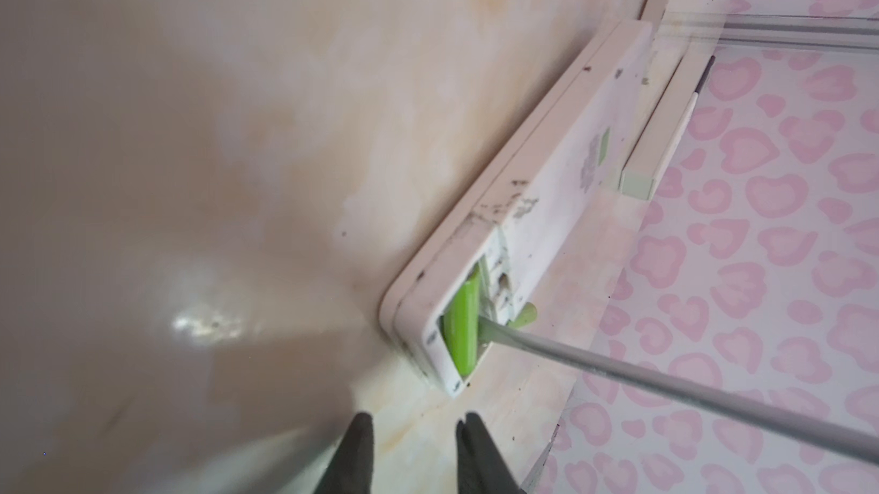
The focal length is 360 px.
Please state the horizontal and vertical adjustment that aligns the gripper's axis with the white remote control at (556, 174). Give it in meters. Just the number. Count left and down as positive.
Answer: (-0.044, -0.053)
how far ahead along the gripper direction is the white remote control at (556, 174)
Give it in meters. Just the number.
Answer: 0.043
